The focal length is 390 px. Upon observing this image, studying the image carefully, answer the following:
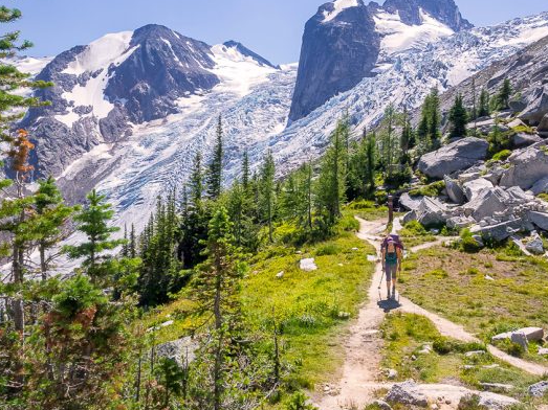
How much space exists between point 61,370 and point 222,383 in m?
3.29

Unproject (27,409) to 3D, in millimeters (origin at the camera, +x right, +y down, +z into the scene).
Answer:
(-4104, 3415, 6520)

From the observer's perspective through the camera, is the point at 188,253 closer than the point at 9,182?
No

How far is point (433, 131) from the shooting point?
214ft

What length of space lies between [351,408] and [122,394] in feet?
16.1

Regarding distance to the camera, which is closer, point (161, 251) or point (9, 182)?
point (9, 182)

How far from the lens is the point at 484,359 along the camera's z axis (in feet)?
33.9

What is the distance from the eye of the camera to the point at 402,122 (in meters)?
70.6

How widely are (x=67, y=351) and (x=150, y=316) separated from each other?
1786 centimetres

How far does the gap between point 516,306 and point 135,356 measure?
13496mm

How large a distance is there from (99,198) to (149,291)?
36744 millimetres

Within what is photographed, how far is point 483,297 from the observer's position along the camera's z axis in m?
15.6

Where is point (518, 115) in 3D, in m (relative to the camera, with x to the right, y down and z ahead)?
(37.01, -13.58, 57.89)

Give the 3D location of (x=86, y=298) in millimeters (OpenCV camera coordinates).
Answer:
(-3558, 1780, 7399)

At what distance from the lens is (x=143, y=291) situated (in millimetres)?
42682

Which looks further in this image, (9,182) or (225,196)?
(225,196)

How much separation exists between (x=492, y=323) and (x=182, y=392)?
1070 cm

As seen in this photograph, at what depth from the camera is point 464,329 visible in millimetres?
12739

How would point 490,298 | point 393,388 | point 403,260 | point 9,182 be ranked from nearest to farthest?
point 9,182 < point 393,388 < point 490,298 < point 403,260

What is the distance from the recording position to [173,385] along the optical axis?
7289 millimetres

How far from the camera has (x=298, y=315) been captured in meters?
14.7

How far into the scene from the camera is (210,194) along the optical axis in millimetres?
56610

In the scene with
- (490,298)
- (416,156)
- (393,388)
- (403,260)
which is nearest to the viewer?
(393,388)
